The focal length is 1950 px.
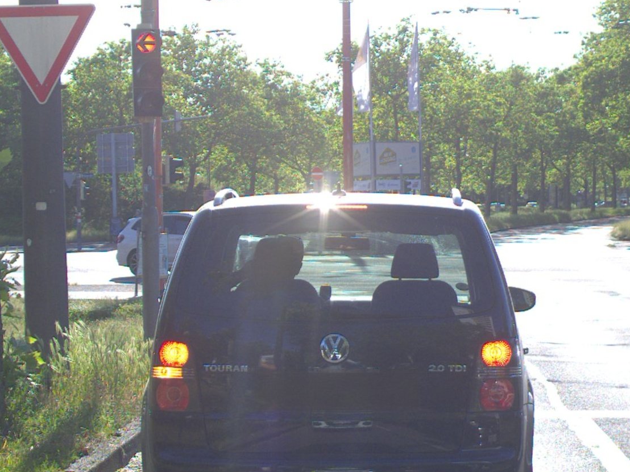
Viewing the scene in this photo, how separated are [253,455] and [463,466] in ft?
2.85

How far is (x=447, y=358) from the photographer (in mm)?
8002

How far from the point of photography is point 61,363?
1349cm

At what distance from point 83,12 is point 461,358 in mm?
7313

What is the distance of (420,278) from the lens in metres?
8.07

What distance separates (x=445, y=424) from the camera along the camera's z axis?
8.00 meters

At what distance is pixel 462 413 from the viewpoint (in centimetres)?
799

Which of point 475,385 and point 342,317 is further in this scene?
point 342,317

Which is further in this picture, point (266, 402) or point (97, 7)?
point (97, 7)

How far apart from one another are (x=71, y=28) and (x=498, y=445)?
7.49 meters

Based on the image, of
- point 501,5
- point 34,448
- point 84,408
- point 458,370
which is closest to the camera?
point 458,370

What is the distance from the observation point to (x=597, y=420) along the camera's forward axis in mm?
14556

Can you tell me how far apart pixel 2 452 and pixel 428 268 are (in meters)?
3.40

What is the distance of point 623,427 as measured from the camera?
553 inches

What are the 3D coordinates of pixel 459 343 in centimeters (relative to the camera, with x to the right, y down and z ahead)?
(59, 44, 799)

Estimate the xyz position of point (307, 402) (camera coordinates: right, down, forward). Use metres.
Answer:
(-0.03, 0.69, 8.07)

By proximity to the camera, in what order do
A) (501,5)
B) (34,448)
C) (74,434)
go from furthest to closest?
1. (501,5)
2. (74,434)
3. (34,448)

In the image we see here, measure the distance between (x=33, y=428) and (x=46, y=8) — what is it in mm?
3790

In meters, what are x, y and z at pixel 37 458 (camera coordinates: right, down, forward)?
(-1.55, 1.23, 10.96)

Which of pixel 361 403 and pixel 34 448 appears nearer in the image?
pixel 361 403

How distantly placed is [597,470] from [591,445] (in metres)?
1.35

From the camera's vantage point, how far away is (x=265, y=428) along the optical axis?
316 inches

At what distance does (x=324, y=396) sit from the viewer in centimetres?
807
